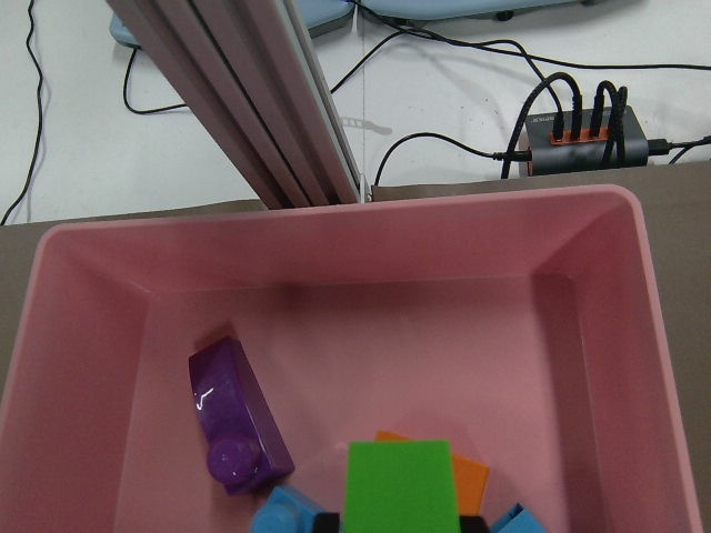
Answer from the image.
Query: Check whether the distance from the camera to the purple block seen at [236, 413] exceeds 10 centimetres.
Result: yes
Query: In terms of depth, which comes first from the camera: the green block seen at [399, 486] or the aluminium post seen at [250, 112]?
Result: the green block
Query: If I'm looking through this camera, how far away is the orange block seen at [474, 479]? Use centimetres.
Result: 27.1 centimetres
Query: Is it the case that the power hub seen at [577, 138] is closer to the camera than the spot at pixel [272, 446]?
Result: no
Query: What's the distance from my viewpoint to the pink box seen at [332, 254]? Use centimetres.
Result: 31.7 centimetres
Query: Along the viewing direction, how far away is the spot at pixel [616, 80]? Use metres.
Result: 0.493 metres
